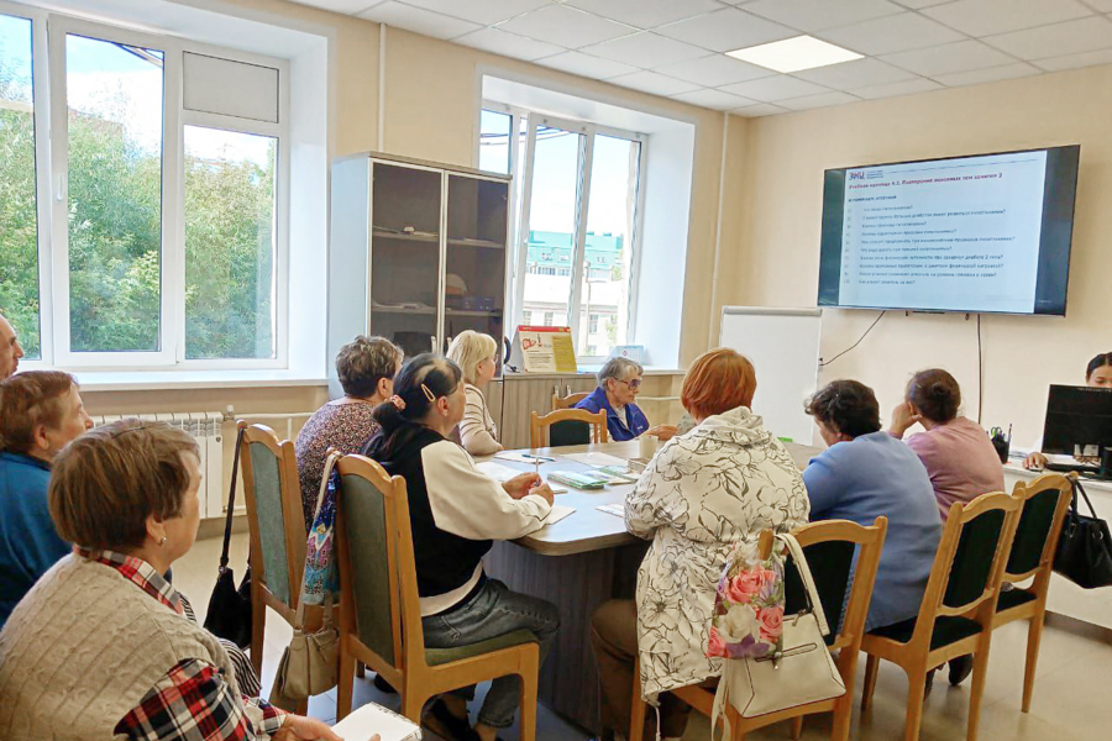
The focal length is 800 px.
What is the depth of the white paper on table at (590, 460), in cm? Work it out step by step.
Endpoints: (562, 456), (628, 461)
Actual span ≈ 27.1 cm
Span in pixels = sqrt((628 - 562)^2 + (461 - 456)^2) = 66 px
Distance from the camera = focal length * actual span / span in pixels = 800 * 27.1 / 66 = 328.5 cm
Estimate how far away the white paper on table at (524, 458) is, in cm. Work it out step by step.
Endpoints: (494, 455), (555, 460)
Actual span ≈ 24.7 cm
Span in pixels = sqrt((555 - 494)^2 + (460 - 455)^2) = 61 px
Distance from the camera = focal length * actual span / span in pixels = 800 * 24.7 / 61 = 323.9 cm
